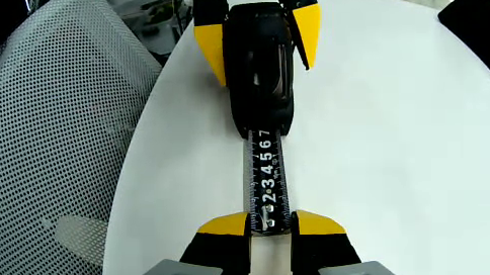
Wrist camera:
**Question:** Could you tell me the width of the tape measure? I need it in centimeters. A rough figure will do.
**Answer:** About 2 centimetres.

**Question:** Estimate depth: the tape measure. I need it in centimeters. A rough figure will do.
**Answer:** It's about 13 centimetres away.

